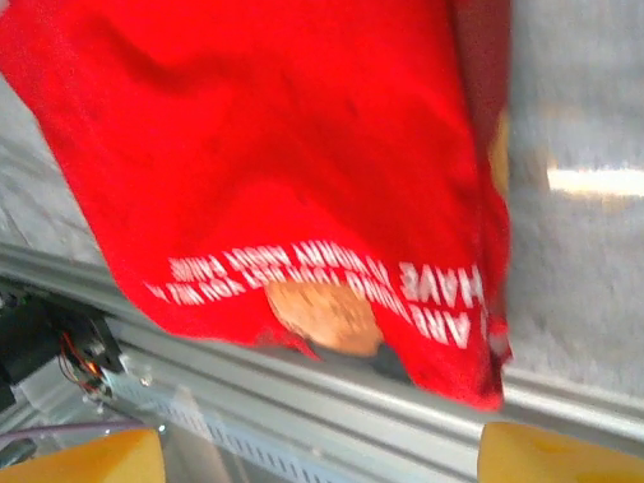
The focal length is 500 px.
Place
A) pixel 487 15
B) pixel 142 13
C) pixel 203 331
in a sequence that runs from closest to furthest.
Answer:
pixel 487 15, pixel 142 13, pixel 203 331

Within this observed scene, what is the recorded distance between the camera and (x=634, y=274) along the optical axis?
0.149m

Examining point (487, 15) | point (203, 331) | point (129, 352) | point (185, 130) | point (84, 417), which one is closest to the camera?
point (487, 15)

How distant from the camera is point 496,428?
0.086 meters

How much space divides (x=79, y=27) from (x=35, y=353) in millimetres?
338

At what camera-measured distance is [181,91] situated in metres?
0.196

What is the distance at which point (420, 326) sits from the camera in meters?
0.153

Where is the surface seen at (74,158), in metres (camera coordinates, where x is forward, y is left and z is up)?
(0.263, 0.131, 0.044)

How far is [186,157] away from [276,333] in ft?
0.302

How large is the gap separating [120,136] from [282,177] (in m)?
0.092

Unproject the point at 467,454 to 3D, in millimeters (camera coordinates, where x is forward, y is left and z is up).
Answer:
(233, -69, -102)

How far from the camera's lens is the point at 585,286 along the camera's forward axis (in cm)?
15.9

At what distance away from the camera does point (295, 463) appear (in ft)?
1.126

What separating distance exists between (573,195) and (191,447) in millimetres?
416

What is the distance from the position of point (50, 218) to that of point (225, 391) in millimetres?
184

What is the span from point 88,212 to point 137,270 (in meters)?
0.048

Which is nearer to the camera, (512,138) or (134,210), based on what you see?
(512,138)

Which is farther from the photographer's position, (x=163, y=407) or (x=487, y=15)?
(x=163, y=407)

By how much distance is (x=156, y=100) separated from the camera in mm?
202

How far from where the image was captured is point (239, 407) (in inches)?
13.75

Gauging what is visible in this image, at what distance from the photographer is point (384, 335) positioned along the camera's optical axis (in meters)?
0.184

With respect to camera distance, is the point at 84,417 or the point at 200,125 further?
the point at 84,417

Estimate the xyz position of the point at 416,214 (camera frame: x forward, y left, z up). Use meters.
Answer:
(0.143, -0.027, 0.008)
